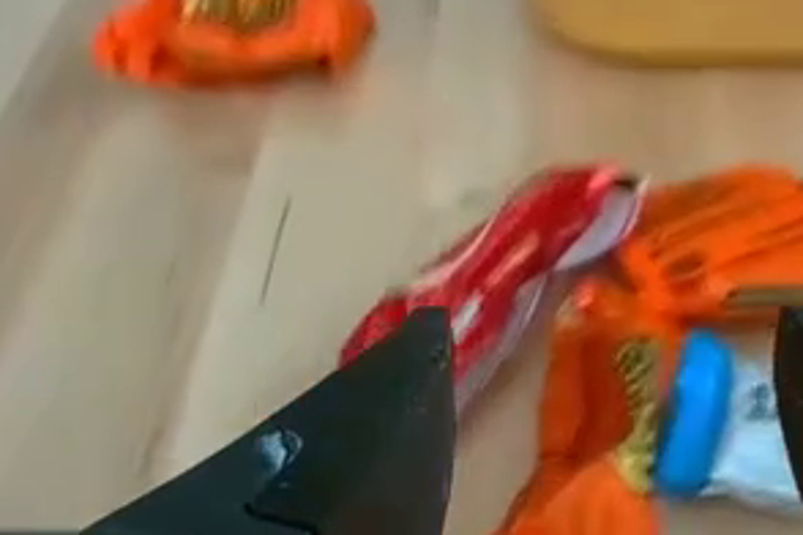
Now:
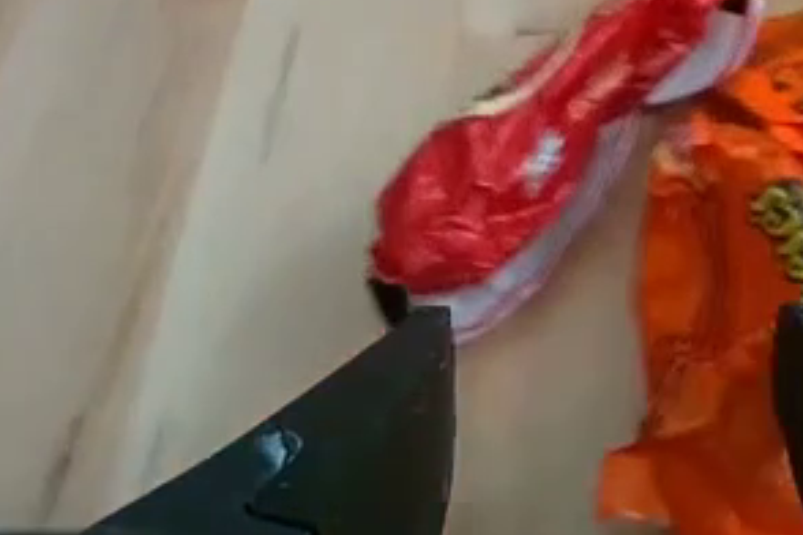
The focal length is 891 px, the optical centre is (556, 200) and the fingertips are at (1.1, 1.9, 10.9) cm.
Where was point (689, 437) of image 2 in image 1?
[548, 527]
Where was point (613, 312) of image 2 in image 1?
[522, 434]
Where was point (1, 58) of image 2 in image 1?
[59, 233]
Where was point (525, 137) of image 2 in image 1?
[454, 300]
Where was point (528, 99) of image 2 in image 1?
[456, 269]
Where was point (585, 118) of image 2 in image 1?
[502, 282]
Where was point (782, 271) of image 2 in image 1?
[631, 407]
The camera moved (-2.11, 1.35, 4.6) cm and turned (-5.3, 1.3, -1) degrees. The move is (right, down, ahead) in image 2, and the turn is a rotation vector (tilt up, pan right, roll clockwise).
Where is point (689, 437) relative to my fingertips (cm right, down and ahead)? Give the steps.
Match in image 1: (548, 527)
Lens distortion: small
Without the rotation = (548, 527) rotated by (5.3, -1.3, 1) degrees = (523, 436)
Parallax in x = 523 - 689 = -166 px
Pixels from centre = 523 - 556 = -33 px
Depth = (focal length * move right - pixels from centre * move ahead) / parallax = (891 * (-2.11) - (-33) * 4.6) / (-166) = (-1880.01 - (-151.8)) / (-166) = -1728.21 / (-166) = 10.4 cm
Right of the camera = (x - centre x) * depth / focal length = (689 - 556) * 10.4 / 891 = 1.6 cm
Down from the camera = (y - centre y) * depth / focal length = (437 - 200) * 10.4 / 891 = 2.8 cm
From the fingertips = (right, down, depth) - fingertips = (1.6, 2.8, 10.4) - (1.1, 1.9, 10.9) = (0.5, 0.9, -0.5) cm
Between the fingers? yes
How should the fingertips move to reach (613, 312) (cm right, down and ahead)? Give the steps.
Match in image 1: (522, 434)
Lens distortion: small
Without the rotation = (522, 434) rotated by (5.3, -1.3, 1) degrees = (499, 347)
Parallax in x = 499 - 613 = -114 px
Pixels from centre = 499 - 556 = -57 px
Depth = (focal length * move right - pixels from centre * move ahead) / parallax = (891 * (-2.11) - (-57) * 4.6) / (-114) = (-1880.01 - (-262.2)) / (-114) = -1617.81 / (-114) = 14.2 cm
Right of the camera = (x - centre x) * depth / focal length = (613 - 556) * 14.2 / 891 = 0.9 cm
Down from the camera = (y - centre y) * depth / focal length = (312 - 200) * 14.2 / 891 = 1.8 cm
From the fingertips = (right, down, depth) - fingertips = (0.9, 1.8, 14.2) - (1.1, 1.9, 10.9) = (-0.2, -0.1, 3.3) cm
Between the fingers? no
